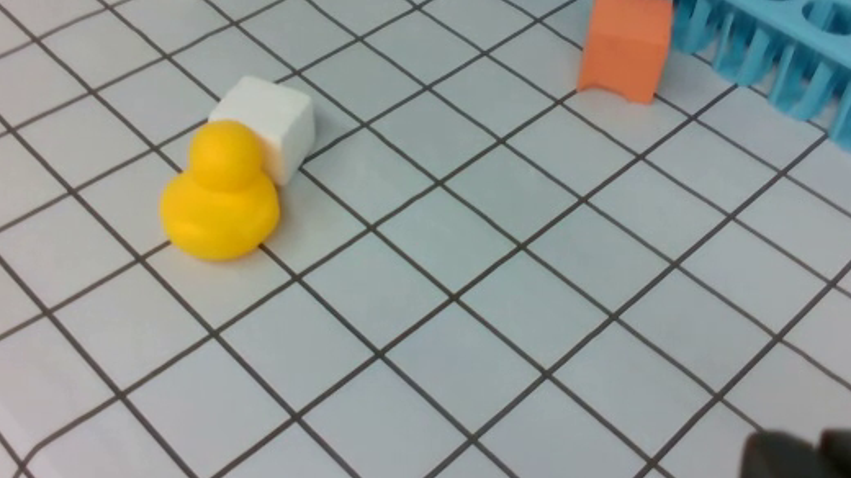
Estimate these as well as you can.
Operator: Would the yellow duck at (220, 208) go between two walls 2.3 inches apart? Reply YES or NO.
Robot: YES
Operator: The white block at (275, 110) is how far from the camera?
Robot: approximately 16.4 inches
